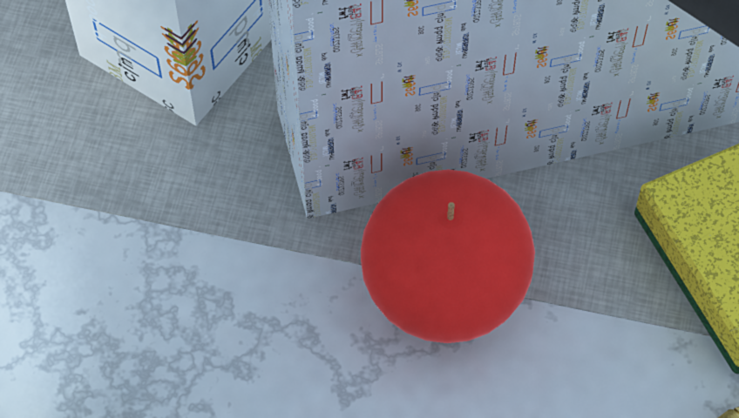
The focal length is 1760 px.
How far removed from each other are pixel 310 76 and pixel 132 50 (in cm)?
13.0

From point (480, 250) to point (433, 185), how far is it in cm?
3.5

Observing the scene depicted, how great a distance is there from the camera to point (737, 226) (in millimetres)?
748

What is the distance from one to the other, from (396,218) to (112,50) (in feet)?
0.555

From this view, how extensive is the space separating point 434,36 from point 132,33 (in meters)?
0.156

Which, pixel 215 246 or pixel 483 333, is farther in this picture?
pixel 215 246

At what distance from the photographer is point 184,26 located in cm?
73.7

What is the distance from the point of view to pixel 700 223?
74.9 centimetres

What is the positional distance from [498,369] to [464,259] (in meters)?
0.069

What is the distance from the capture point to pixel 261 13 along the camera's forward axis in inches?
31.48

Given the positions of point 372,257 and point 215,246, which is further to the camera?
point 215,246

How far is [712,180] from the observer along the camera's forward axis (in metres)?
0.759

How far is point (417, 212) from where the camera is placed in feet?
2.317

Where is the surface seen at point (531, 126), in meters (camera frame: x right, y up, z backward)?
(0.070, 0.035, -0.758)

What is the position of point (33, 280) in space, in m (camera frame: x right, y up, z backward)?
(-0.146, -0.031, -0.766)

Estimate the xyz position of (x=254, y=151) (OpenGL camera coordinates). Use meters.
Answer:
(-0.052, 0.026, -0.796)

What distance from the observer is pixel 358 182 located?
762 millimetres

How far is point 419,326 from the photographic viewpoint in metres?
0.714

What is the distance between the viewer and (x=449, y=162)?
767mm

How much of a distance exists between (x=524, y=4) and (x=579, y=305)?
0.489 ft
